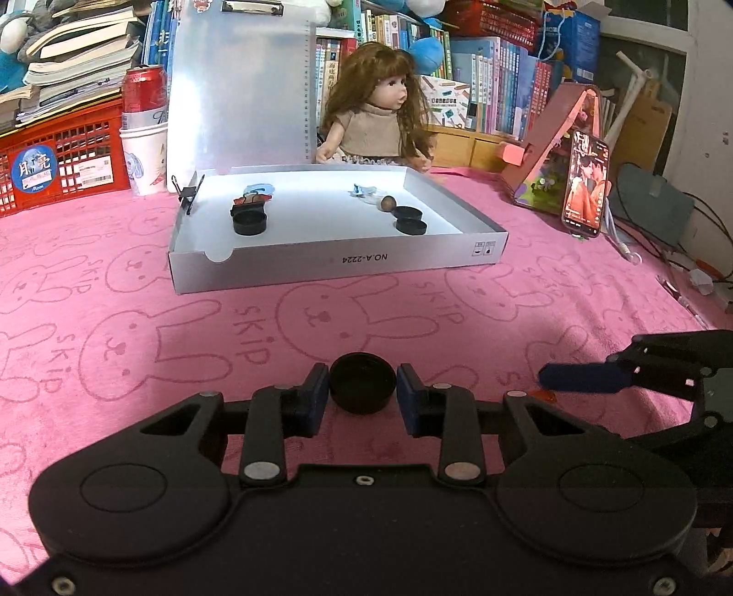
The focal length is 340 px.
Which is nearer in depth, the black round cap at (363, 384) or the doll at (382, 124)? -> the black round cap
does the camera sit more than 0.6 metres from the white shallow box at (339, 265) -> no
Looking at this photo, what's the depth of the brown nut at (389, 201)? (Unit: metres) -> approximately 0.396 metres
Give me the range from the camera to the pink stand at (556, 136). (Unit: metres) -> approximately 0.452 metres
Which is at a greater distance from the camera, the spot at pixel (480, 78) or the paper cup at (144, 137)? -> the spot at pixel (480, 78)
